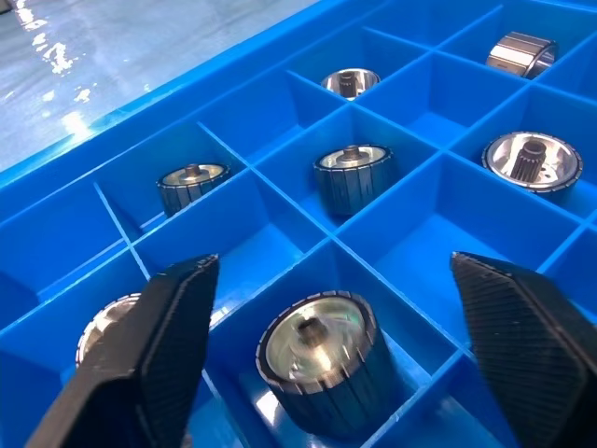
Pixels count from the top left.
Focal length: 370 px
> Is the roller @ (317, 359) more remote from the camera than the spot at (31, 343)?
No
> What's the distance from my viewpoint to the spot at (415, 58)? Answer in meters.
Approximately 0.191 meters
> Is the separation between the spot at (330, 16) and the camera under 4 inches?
No
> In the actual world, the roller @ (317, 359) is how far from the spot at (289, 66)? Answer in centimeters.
Approximately 15.1 centimeters
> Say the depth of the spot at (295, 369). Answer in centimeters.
Approximately 10.6 centimeters
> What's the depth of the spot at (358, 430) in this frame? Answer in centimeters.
Approximately 10.9 centimeters
